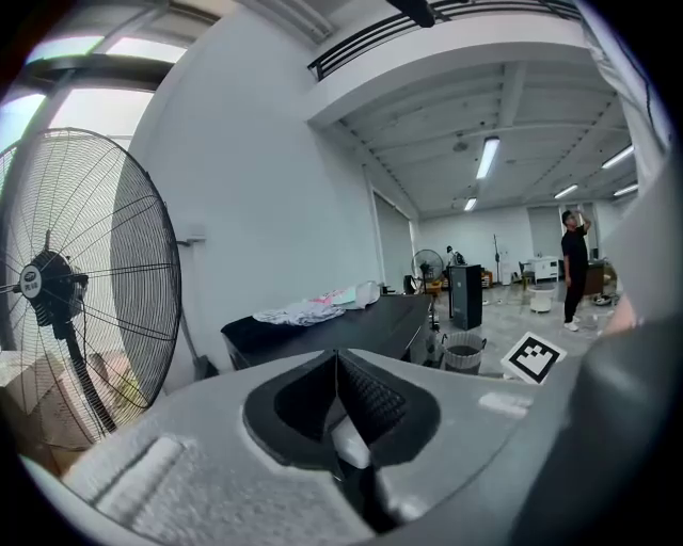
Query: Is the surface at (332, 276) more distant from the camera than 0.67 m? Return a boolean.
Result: true
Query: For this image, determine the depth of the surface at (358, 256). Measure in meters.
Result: 1.649 m
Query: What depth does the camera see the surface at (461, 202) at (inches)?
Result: 139.3 in
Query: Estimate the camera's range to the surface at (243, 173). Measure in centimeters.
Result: 74.3 cm
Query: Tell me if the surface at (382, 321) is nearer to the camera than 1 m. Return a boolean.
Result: true
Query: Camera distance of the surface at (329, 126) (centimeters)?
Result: 130.3 cm
